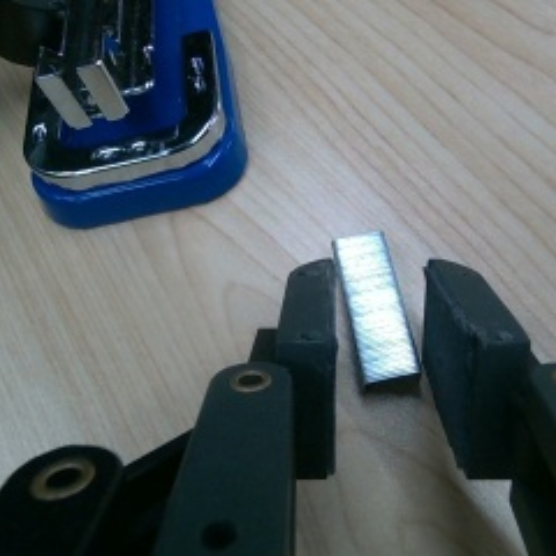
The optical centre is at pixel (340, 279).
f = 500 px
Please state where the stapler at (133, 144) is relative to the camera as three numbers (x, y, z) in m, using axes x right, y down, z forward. (-0.053, -0.034, 0.127)
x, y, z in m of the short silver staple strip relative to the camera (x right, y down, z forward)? (0.007, 0.006, 0.100)
